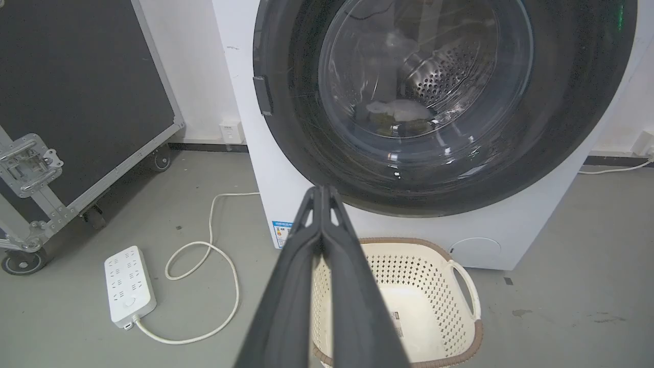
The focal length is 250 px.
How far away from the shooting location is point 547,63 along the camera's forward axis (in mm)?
307

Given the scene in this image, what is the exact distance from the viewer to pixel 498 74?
0.372 meters

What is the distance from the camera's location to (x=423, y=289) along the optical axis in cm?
57.3

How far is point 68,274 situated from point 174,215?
0.325m

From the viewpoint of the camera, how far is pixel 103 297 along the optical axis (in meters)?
0.638

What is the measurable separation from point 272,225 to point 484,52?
21.71 inches

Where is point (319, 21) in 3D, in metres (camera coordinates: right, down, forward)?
(-0.008, -0.221, 0.348)

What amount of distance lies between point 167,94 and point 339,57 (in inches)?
37.83

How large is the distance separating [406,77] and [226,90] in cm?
85.1

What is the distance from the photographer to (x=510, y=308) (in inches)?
21.78

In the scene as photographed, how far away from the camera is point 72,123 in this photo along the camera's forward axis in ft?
2.225

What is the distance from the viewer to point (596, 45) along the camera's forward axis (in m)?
0.276

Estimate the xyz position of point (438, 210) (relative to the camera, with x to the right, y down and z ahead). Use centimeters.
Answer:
(20.8, 5.9, 45.8)

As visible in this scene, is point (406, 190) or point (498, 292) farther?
point (498, 292)

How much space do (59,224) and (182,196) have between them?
1.188 feet

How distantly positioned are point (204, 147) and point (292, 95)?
99.6 cm

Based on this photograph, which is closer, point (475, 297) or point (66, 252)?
point (475, 297)

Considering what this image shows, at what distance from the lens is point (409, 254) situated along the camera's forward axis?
0.556m

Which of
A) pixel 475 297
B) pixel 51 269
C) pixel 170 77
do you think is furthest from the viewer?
pixel 170 77

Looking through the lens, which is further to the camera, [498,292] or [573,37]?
[498,292]

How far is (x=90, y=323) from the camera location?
1.907 feet

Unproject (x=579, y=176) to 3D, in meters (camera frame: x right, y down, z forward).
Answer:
(0.945, -0.009, 0.883)

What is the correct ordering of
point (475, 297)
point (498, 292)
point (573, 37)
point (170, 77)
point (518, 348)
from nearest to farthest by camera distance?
1. point (573, 37)
2. point (475, 297)
3. point (518, 348)
4. point (498, 292)
5. point (170, 77)
